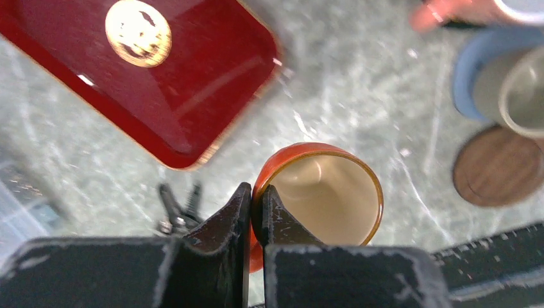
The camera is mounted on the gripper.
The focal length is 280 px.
Has the point at x=441, y=114 got more than 490 millimetres of space between it and the camera? Return a boolean.
false
Estimate, in the real 3D scene, the distance from the point at x=34, y=159 to the point at x=126, y=161. Answer in millimetres. A rough figure will do.
111 millimetres
Let me know the depth of the point at x=126, y=161. Answer in millimetres. A rough figure will do.
306 millimetres
Camera distance of the point at x=201, y=259? Answer in millimetres. A rough figure will do.
42 millimetres
